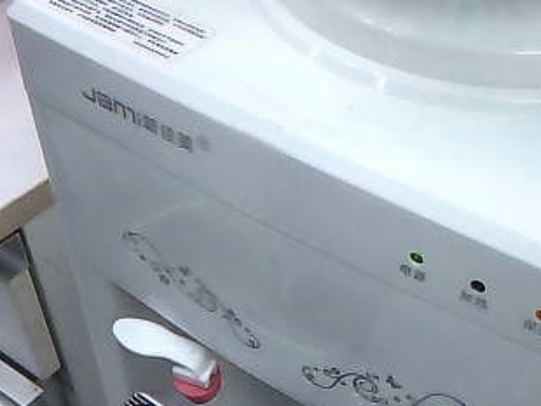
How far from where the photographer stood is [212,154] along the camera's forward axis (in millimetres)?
316

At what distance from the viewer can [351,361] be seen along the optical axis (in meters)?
0.336

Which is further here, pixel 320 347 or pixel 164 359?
pixel 164 359

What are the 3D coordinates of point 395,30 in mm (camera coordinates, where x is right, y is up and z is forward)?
(49, 68, 308)

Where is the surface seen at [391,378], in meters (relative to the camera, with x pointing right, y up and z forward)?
(0.050, -0.074, 0.326)

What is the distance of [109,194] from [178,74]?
0.297 ft

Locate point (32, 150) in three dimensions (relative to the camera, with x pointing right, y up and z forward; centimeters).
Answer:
(-17.0, 3.8, 60.1)

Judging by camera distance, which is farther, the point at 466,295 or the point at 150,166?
the point at 150,166

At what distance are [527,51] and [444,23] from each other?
3.4cm

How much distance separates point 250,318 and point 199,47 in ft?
0.402

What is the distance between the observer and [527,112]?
296 millimetres

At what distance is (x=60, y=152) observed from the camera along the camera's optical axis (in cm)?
38.9

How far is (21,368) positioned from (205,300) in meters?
0.375

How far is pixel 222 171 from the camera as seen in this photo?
1.042 feet

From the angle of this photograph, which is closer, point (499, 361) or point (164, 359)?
point (499, 361)

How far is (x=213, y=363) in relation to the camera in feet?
1.401

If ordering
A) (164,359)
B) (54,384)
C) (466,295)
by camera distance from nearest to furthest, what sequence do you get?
(466,295), (164,359), (54,384)

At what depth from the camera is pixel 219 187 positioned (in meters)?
0.324

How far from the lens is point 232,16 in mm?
342

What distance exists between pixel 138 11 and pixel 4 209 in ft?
0.857

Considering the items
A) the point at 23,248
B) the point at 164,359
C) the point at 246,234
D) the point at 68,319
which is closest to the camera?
the point at 246,234

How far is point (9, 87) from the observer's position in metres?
0.658

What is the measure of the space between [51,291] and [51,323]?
0.125 feet
